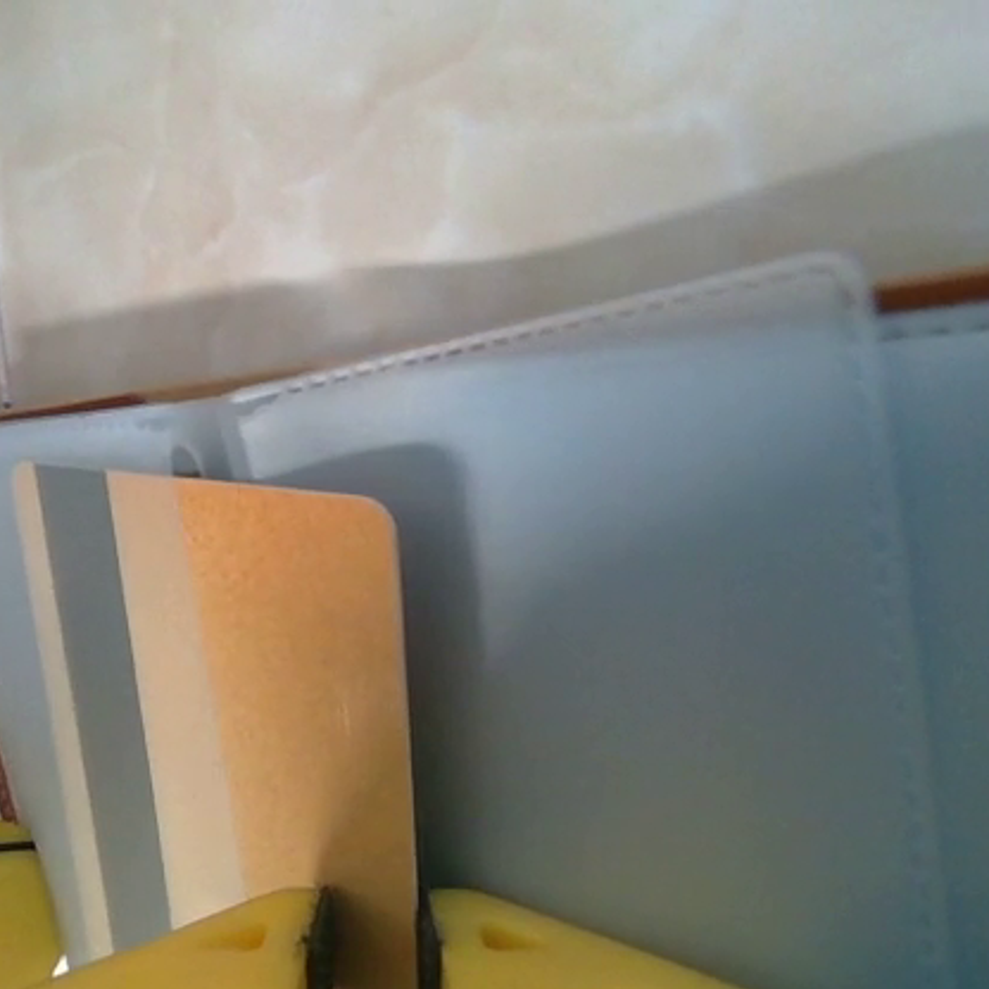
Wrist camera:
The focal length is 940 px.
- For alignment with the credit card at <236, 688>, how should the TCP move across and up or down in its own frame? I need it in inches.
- Move 0.6 inches left and 0.9 inches up.
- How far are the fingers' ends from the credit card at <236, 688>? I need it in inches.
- My estimate: 1.1 inches.
